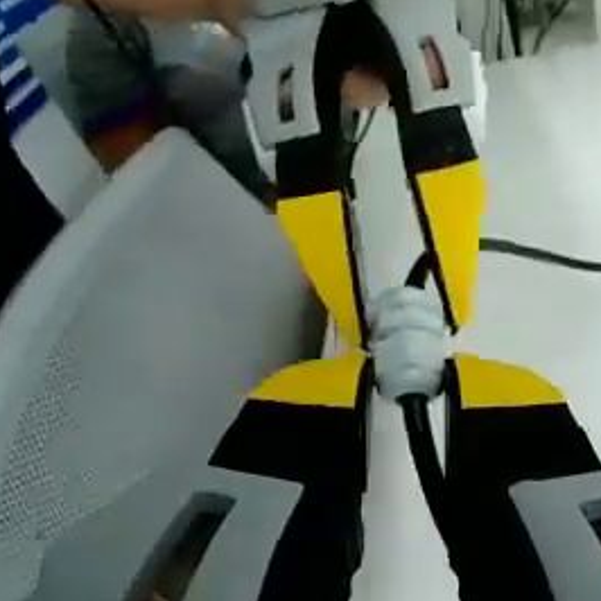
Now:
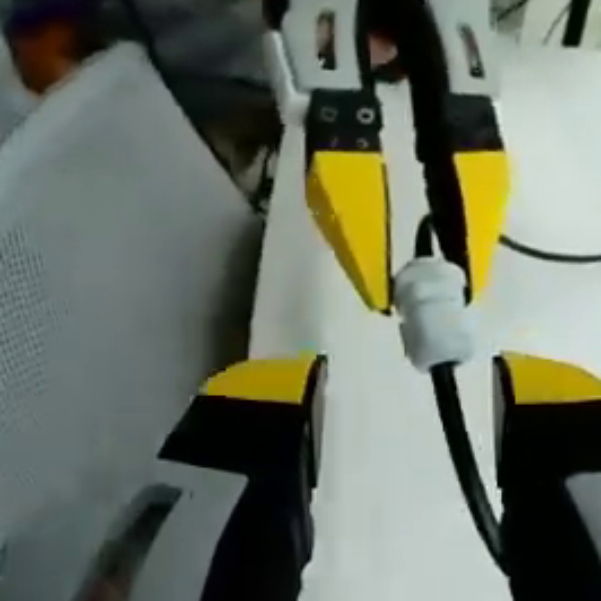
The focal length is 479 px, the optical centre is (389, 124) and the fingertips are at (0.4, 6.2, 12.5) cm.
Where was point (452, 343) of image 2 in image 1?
[410, 373]
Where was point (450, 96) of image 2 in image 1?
[413, 116]
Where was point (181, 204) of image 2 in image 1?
[246, 265]
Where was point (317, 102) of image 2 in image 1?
[281, 155]
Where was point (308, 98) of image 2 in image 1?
[274, 153]
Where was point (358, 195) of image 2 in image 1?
[319, 235]
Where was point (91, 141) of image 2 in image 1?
[147, 222]
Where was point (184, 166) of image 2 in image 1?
[243, 231]
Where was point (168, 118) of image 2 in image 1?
[222, 190]
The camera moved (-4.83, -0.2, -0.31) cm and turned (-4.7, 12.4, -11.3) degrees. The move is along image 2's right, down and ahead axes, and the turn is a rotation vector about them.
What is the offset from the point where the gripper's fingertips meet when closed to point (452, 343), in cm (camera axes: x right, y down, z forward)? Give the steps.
Same point in image 1: (410, 373)
Lens distortion: large, but it has little effect on this depth
Corrected for the turn = (410, 373) rotated by (4.7, -12.4, 11.3) degrees = (262, 320)
Parallax in x = 262 − 452 = -190 px
Pixels from centre = 262 − 389 = -127 px
Depth = (focal length × move right − pixels from centre × move ahead) / parallax = (479 × (-4.83) − (-127) × (-0.31)) / (-190) = (-2313.57 − 39.37) / (-190) = -2352.94 / (-190) = 12.4 cm
Right of the camera ≈ 1.8 cm
Down from the camera ≈ 6.2 cm
Offset = (right, down, depth) − fingertips = (1.8, 6.2, 12.4) − (0.4, 6.2, 12.5) = (1.4, 0.0, -0.1) cm
Between the fingers? yes
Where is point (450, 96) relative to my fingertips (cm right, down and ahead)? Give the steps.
Same point in image 1: (413, 116)
Lens distortion: small
Corrected for the turn = (413, 116) rotated by (4.7, -12.4, 11.3) degrees = (314, 71)
Parallax in x = 314 − 450 = -136 px
Pixels from centre = 314 − 389 = -75 px
Depth = (focal length × move right − pixels from centre × move ahead) / parallax = (479 × (-4.83) − (-75) × (-0.31)) / (-136) = (-2313.57 − 23.25) / (-136) = -2336.82 / (-136) = 17.2 cm
Right of the camera = (x − centre x) × depth / focal length = (450 − 389) × 17.2 / 479 = 2.2 cm
Down from the camera = (y − centre y) × depth / focal length = (96 − 124) × 17.2 / 479 = -1.0 cm
Offset = (right, down, depth) − fingertips = (2.2, -1.0, 17.2) − (0.4, 6.2, 12.5) = (1.8, -7.2, 4.7) cm
Between the fingers? no
